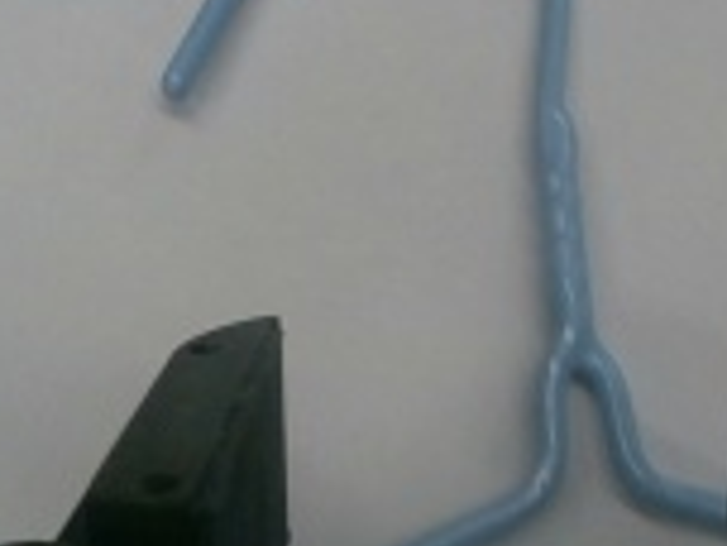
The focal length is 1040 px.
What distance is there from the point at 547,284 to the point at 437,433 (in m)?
0.03

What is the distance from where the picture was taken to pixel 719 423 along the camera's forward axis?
0.13 m

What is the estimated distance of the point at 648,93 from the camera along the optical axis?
0.487ft

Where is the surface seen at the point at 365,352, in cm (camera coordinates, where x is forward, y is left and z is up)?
(14.3, -0.1, -1.1)

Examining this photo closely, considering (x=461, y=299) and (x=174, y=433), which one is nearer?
(x=174, y=433)

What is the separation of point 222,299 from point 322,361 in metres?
0.02

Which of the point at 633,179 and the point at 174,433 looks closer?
the point at 174,433

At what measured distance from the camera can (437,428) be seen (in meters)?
0.14

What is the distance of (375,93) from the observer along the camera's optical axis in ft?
0.51

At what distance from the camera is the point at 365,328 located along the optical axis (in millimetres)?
144

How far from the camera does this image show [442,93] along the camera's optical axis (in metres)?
0.15

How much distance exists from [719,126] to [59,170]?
0.314ft

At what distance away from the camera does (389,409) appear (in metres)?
0.14

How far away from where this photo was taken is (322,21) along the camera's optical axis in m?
0.16

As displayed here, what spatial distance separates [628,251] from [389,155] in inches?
1.44

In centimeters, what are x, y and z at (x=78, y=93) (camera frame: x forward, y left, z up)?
(16.1, 4.2, 2.7)

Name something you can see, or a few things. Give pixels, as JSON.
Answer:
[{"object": "light blue wire hanger", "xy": [566, 294]}]
